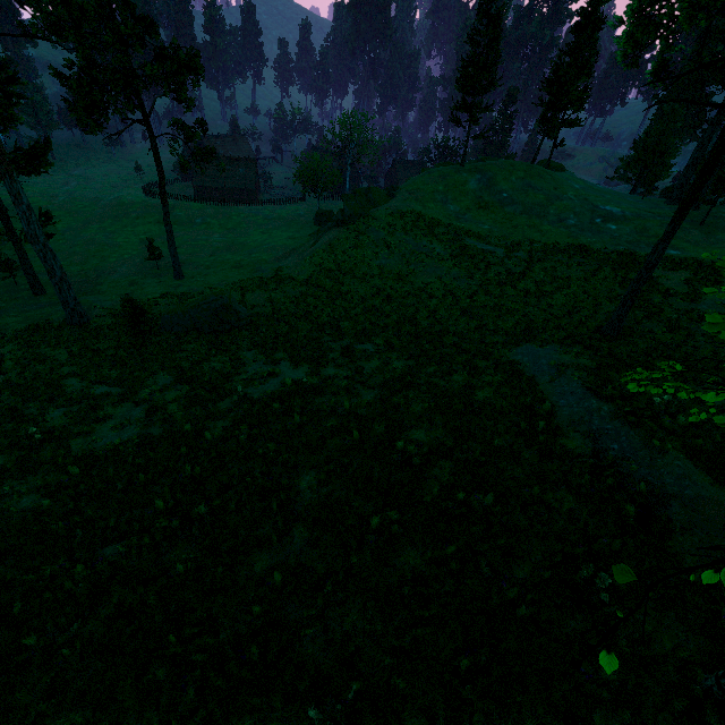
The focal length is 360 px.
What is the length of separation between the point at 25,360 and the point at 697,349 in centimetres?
3772

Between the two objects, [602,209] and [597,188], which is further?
[597,188]

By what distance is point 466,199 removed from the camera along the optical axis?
39969mm

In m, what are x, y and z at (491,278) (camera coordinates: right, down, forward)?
(9.49, -6.23, 26.77)

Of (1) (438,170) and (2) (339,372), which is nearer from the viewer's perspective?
(2) (339,372)

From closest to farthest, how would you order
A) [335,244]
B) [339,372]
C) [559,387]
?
[559,387], [339,372], [335,244]

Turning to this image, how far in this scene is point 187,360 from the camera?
2092 cm

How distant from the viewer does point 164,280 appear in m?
38.9

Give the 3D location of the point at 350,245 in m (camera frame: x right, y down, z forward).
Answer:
(-1.12, -11.01, 34.03)

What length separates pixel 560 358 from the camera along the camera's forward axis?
16.8m

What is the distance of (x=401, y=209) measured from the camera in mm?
36656

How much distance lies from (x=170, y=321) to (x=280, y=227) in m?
39.4

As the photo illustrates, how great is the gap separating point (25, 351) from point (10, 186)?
10753 mm

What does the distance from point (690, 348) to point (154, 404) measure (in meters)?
24.6

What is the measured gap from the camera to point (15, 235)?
32406 millimetres

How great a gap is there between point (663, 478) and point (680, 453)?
99 centimetres

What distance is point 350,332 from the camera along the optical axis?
79.0 feet

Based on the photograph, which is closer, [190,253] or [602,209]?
[602,209]

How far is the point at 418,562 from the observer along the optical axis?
6750 mm

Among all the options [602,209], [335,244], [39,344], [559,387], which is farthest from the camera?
[602,209]

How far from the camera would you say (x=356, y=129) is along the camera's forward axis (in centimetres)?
7588

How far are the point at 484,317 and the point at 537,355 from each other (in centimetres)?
600

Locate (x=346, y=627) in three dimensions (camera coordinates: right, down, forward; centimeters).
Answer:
(-26, 426, 584)
